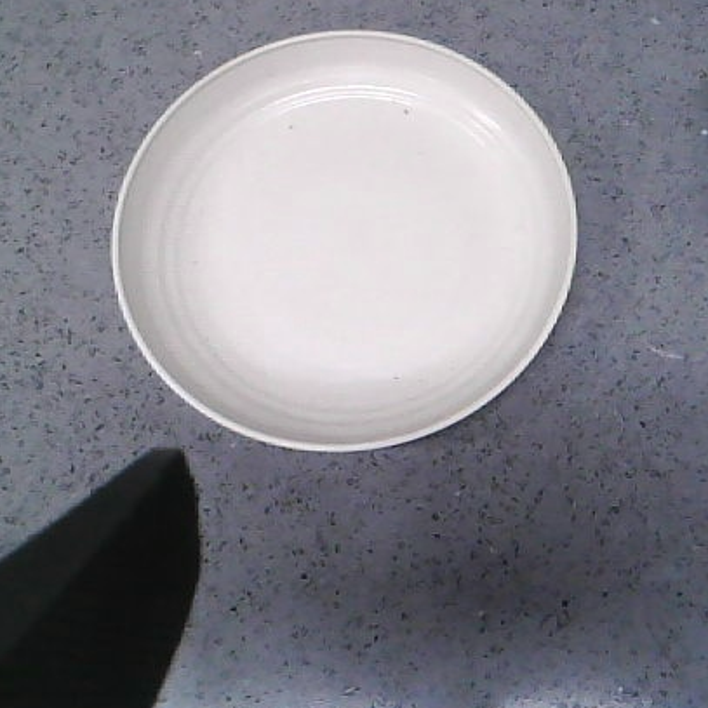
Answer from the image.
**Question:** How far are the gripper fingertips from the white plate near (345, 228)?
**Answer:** about 27.5cm

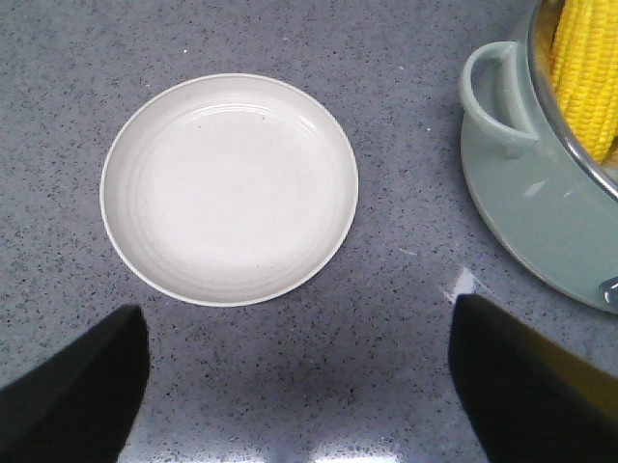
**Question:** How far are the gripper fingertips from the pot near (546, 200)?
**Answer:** about 23.0cm

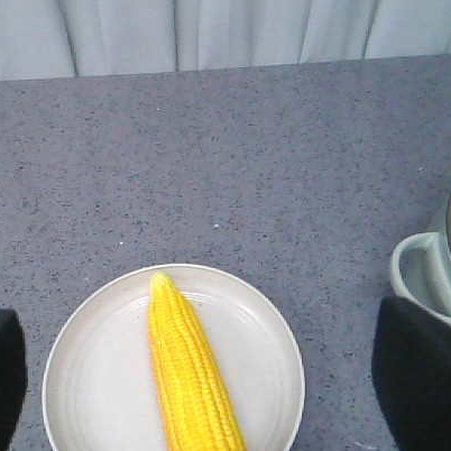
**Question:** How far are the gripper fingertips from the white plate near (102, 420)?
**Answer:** about 33.3cm

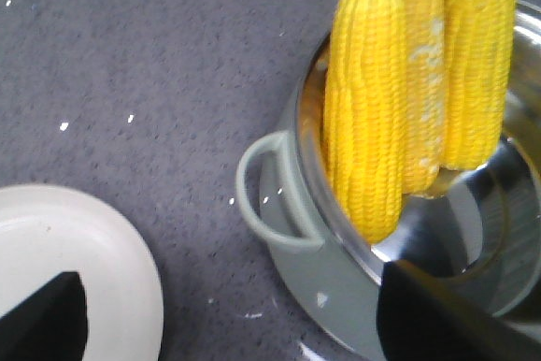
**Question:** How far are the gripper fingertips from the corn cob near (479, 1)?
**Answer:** about 25.8cm

